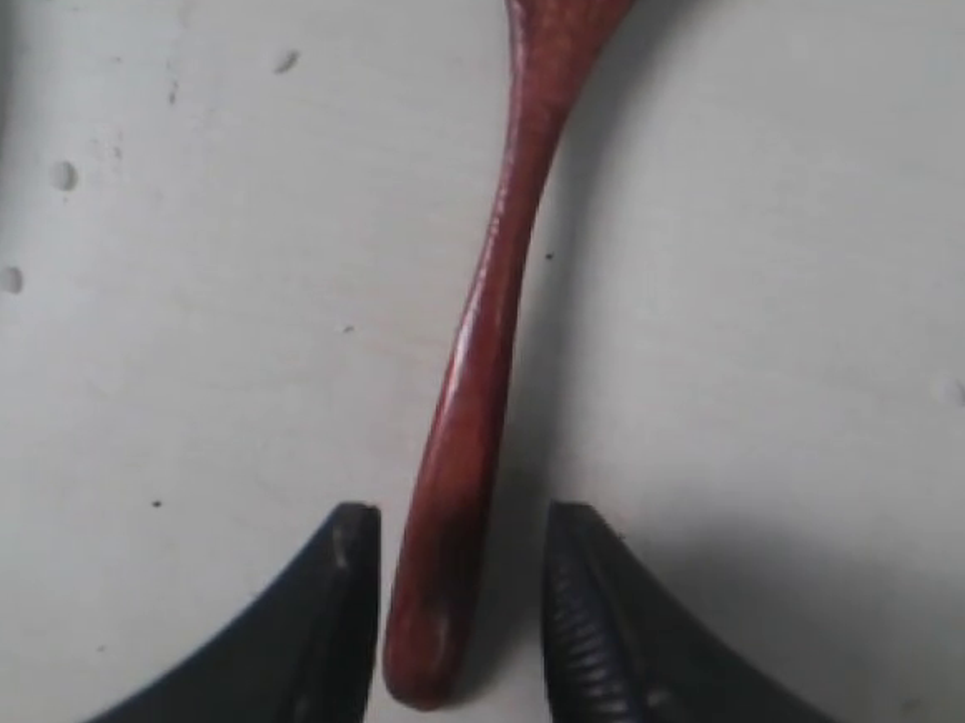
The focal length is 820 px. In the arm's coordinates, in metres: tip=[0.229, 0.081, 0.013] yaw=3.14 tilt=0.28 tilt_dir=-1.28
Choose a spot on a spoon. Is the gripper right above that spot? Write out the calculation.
Spoon: pixel (563, 19)
Going straight down, the gripper lands at: (472, 528)
Error right in the image ≈ 0.012 m
Error up in the image ≈ 0.083 m
Image right, in the arm's axes = (cos(yaw), sin(yaw)) = (cos(3.14), sin(3.14)) = (-1.000, 0.002)
Image up, in the arm's axes = (-sin(yaw), cos(yaw)) = (-0.002, -1.000)
Move = error right * image right + error up * image up = 0.012 * (-1.000, 0.002) + 0.083 * (-0.002, -1.000) = (-0.012, -0.083) m
Target = tip + move = (0.229, 0.081) + (-0.012, -0.083) = (0.217, -0.002) m
Length of the move = sqrt((-0.012)^2 + (-0.083)^2) = 0.084 m
Lined up (within 0.02 m)? 0.084 >= 0.02, so no
